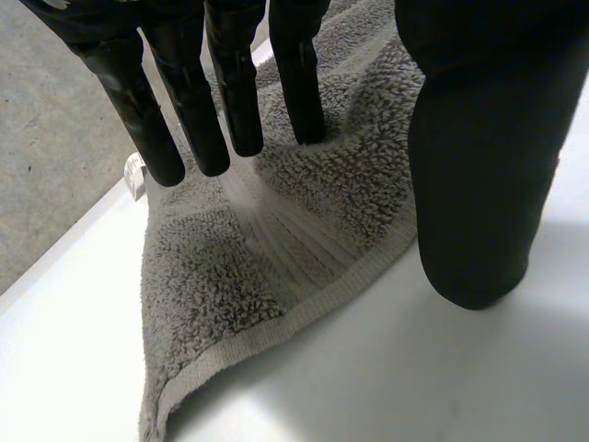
### what is distance of the point at (x=63, y=235) to the camera
Round it.
56 cm

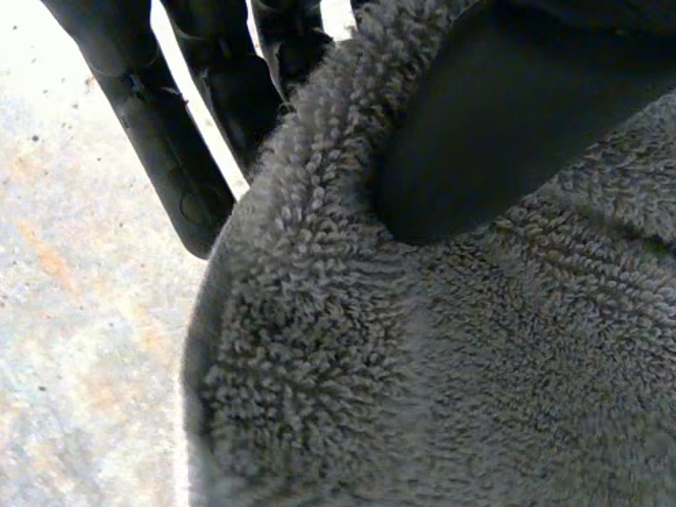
### what is distance of the point at (x=109, y=405) to the camera
Round it.
68 cm

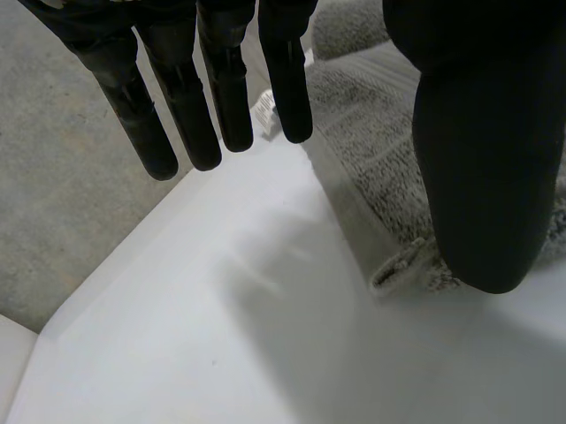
### what is distance of the point at (x=95, y=157) to the camera
Round it.
53 cm

